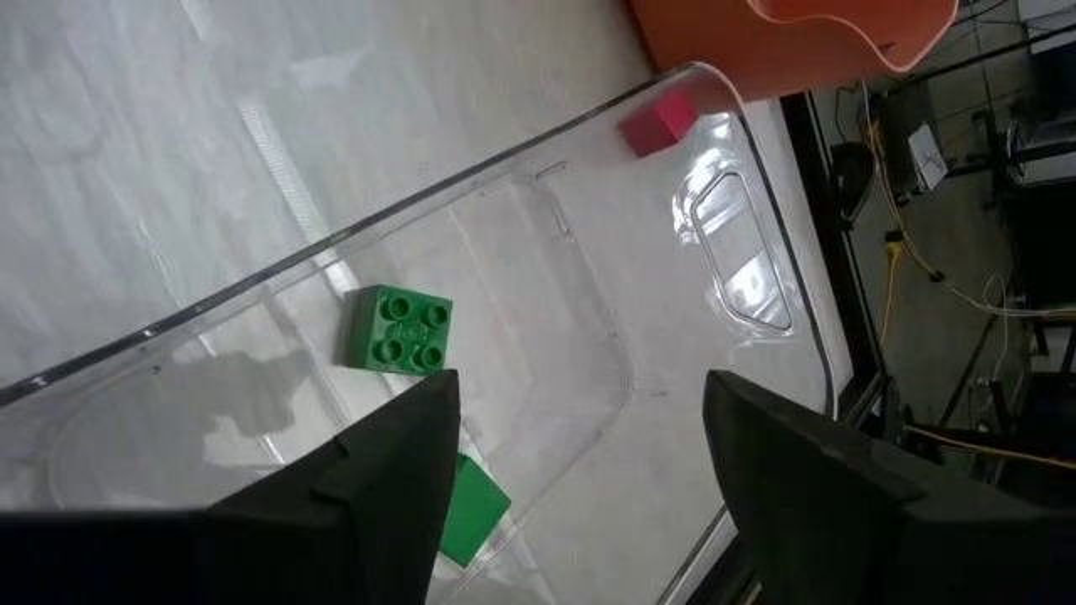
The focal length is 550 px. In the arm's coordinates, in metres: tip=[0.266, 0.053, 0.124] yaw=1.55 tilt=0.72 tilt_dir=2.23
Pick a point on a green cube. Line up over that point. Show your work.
Green cube: pixel (397, 343)
Going straight down, the gripper lands at: (385, 369)
Offset right in the image ~ 0.004 m
Offset up in the image ~ 0.010 m
Image right, in the arm's axes = (cos(yaw), sin(yaw)) = (cos(1.55), sin(1.55)) = (0.021, 1.000)
Image up, in the arm's axes = (-sin(yaw), cos(yaw)) = (-1.000, 0.021)
Move = offset right * image right + offset up * image up = 0.004 * (0.021, 1.000) + 0.010 * (-1.000, 0.021) = (-0.010, 0.004) m
Target = tip + move = (0.266, 0.053) + (-0.010, 0.004) = (0.256, 0.057) m
Length of the move = sqrt((-0.010)**2 + 0.004**2) = 0.011 m
Lined up already (within 0.02 m)? 0.011 < 0.02, so yes
